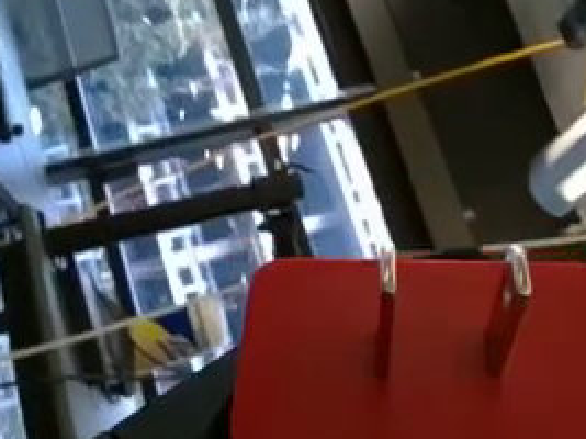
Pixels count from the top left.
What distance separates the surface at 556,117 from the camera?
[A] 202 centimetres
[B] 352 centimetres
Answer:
B
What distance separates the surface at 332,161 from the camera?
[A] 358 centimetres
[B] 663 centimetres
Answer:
A
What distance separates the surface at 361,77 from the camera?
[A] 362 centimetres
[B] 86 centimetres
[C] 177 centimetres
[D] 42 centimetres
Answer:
A
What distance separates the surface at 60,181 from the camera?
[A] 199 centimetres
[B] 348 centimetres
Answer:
B
